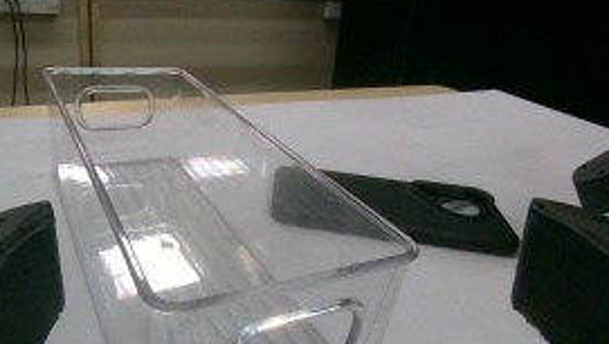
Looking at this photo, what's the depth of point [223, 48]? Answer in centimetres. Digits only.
177.1
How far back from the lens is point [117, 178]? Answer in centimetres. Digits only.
33.3
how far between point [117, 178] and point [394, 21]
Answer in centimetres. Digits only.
146.8
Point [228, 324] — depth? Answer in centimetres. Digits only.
13.7
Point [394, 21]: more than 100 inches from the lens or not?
no
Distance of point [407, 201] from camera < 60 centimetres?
yes
